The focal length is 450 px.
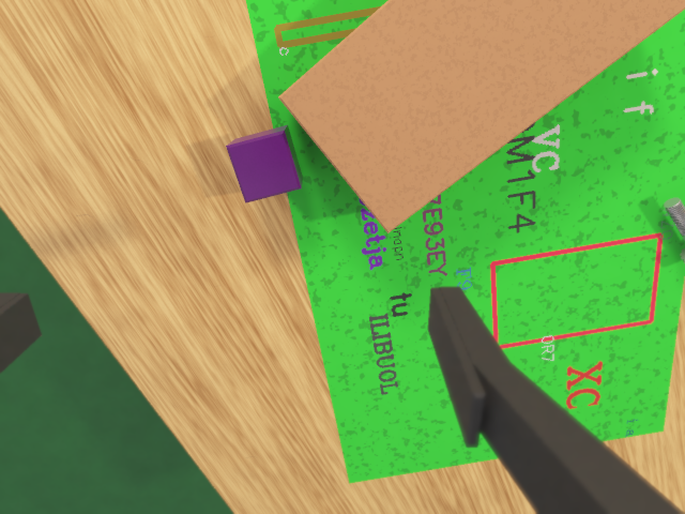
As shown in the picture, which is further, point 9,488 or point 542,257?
point 9,488

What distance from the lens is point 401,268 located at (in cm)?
25.7

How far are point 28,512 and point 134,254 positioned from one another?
4.885ft

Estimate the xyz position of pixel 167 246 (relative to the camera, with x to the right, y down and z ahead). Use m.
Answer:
(-0.095, -0.006, 0.245)

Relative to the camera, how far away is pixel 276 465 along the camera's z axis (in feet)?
1.007

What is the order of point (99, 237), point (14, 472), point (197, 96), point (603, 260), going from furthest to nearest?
1. point (14, 472)
2. point (603, 260)
3. point (99, 237)
4. point (197, 96)

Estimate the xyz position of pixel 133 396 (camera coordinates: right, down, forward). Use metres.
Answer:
(-0.537, 0.359, 1.157)

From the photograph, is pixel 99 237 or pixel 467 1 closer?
pixel 467 1

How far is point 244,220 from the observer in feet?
0.794

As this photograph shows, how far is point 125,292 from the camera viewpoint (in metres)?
0.254

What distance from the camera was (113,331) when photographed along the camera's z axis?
0.263 m

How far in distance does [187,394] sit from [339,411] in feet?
0.317

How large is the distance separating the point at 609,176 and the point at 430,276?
110mm

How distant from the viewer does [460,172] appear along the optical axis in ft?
0.643

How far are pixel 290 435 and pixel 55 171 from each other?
0.681 ft

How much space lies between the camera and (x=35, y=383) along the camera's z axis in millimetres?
1127

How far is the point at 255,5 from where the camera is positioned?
205 mm
